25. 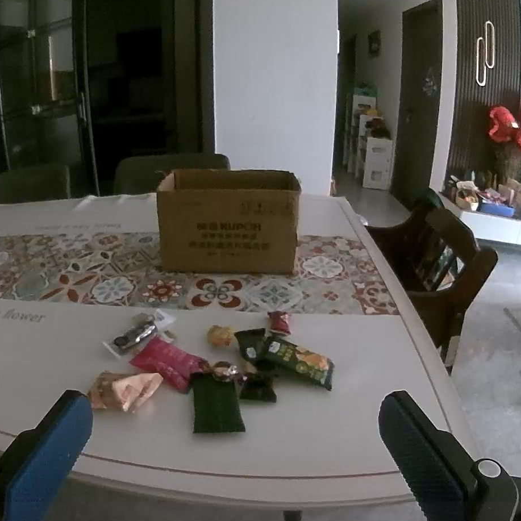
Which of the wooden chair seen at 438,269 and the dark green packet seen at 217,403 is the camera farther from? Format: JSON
{"value": "wooden chair"}
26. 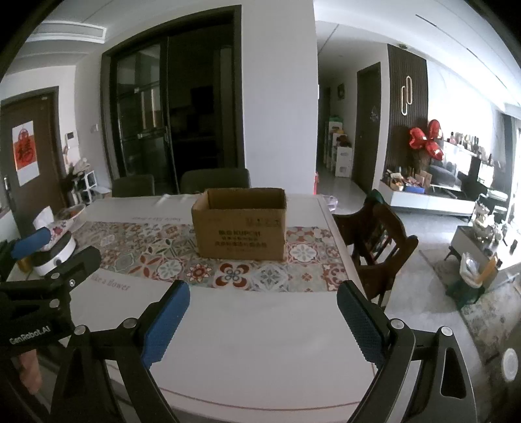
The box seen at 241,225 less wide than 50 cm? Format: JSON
{"value": true}
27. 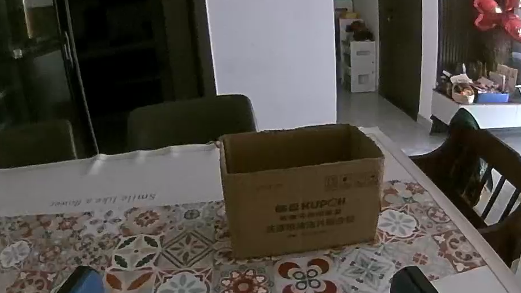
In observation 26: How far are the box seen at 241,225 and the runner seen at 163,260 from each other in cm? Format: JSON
{"value_cm": 27.0}
